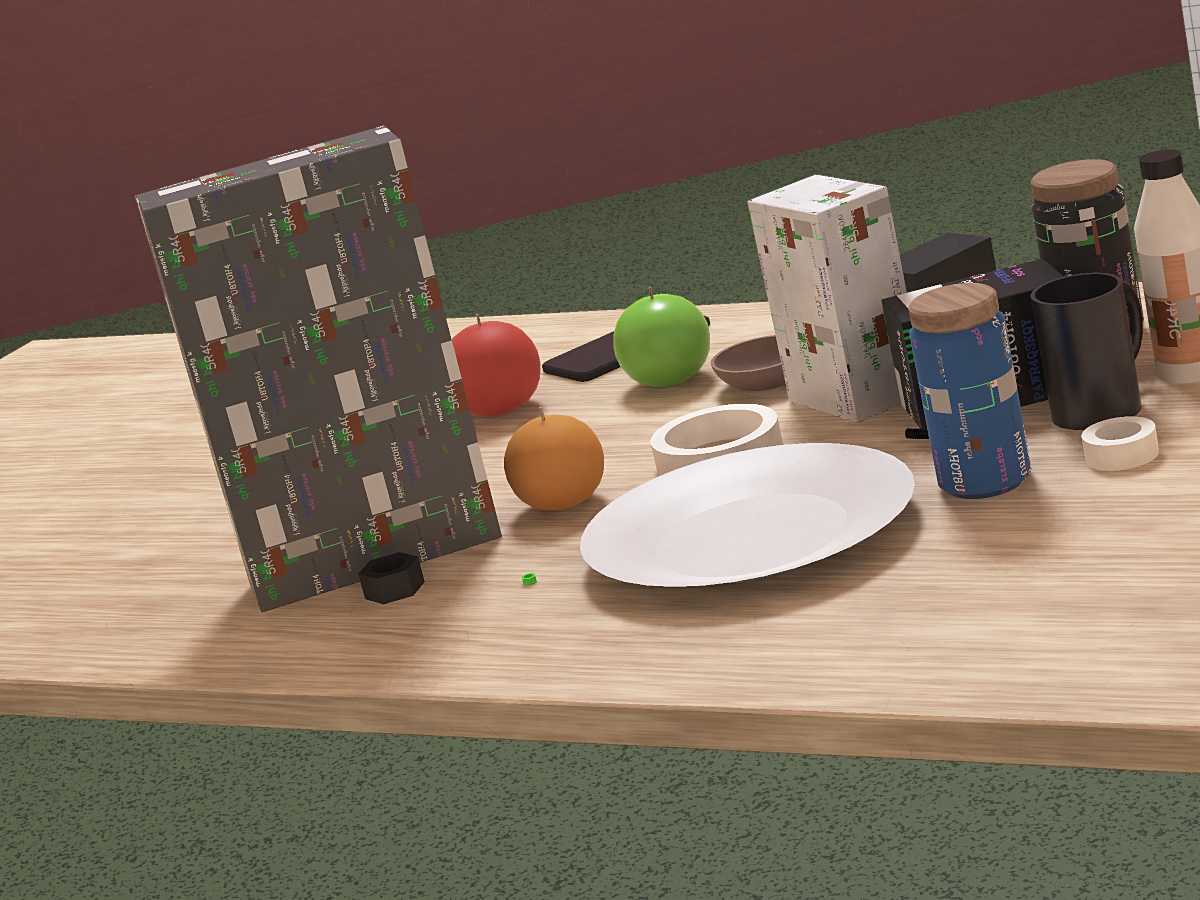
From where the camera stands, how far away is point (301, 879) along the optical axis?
2.739 metres

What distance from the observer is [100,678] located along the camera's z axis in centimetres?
177.8

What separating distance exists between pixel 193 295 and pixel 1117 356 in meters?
0.651

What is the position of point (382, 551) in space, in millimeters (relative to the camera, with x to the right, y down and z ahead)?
(-159, 74, 1836)

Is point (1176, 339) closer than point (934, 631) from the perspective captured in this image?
No

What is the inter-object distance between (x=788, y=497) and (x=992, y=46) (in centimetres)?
353.0

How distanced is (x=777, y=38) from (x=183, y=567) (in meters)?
3.372

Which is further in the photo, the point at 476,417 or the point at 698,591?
the point at 476,417

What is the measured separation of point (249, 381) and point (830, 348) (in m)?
0.444

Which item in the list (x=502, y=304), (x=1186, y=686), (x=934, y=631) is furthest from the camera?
(x=502, y=304)

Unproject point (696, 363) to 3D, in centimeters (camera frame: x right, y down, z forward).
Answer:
(7.9, -7.1, 206.9)

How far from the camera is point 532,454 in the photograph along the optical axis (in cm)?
184.7

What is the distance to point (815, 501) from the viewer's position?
1778mm

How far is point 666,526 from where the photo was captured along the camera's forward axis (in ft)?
5.879

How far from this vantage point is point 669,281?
4540mm

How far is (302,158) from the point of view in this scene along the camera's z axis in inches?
69.49

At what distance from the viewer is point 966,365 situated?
168.6 cm

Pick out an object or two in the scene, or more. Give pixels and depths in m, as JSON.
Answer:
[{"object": "plate", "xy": [747, 515], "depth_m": 1.782}, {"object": "jar", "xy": [969, 391], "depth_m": 1.693}]
